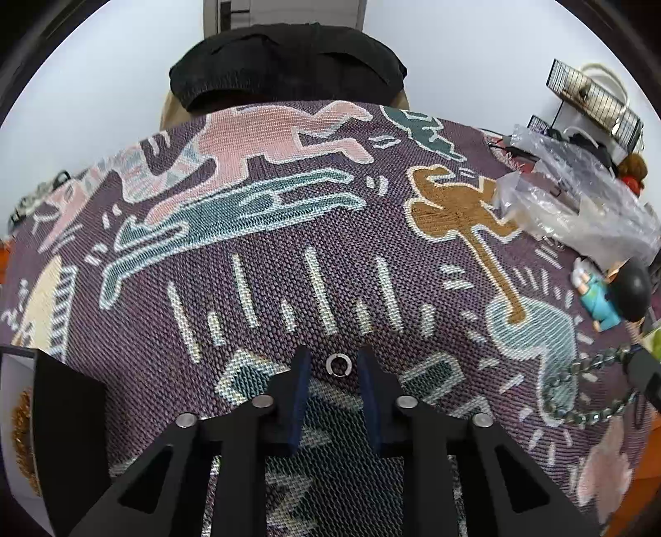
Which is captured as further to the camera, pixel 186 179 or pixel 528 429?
pixel 186 179

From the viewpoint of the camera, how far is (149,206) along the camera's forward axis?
0.18m

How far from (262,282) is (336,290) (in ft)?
0.15

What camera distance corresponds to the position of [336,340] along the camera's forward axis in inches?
5.31

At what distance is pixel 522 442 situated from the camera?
0.336 ft

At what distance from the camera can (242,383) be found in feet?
0.38

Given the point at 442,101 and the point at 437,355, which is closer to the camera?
the point at 437,355

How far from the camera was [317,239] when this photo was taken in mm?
172

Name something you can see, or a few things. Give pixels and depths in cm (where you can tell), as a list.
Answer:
- black garment (285,65)
- patterned purple woven cloth (289,289): 14.9 cm
- chain (578,391)
- small silver ring (339,366)

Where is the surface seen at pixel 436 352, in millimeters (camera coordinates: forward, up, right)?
(135, -38, 60)

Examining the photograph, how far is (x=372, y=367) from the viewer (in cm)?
9.9

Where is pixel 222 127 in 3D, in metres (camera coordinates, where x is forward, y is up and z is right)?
(0.222, 0.177, -0.123)

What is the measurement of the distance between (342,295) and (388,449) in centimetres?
9.7

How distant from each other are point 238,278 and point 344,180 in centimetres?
13.0

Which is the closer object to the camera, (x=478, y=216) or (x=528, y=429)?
(x=528, y=429)

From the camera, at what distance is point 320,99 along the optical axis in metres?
0.37

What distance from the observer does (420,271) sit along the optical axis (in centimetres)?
16.5

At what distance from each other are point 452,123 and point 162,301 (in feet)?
1.46
